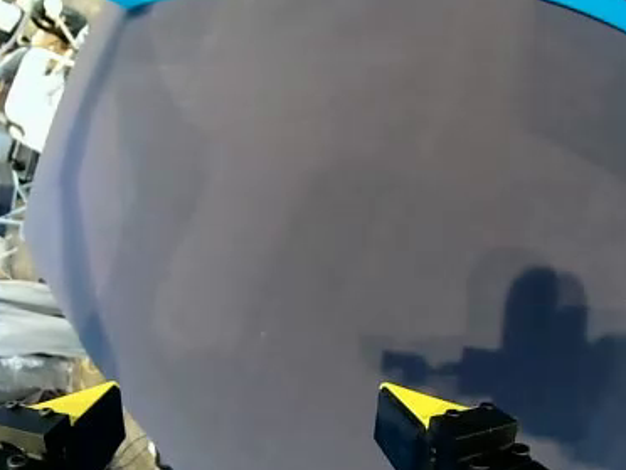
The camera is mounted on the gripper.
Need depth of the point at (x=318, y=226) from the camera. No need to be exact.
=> It's about 310 mm away.
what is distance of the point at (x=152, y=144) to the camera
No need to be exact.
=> Looks like 451 mm.
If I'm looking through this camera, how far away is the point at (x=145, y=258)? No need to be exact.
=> I'd estimate 426 mm.
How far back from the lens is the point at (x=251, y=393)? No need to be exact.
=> 320 mm, roughly.
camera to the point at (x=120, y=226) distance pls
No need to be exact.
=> The camera is 467 mm from the point at (x=120, y=226).
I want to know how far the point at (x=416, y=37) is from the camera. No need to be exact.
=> 283 mm from the camera.
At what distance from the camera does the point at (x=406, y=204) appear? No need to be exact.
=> That's 275 mm.
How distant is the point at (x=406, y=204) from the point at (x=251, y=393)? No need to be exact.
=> That's roughly 227 mm.
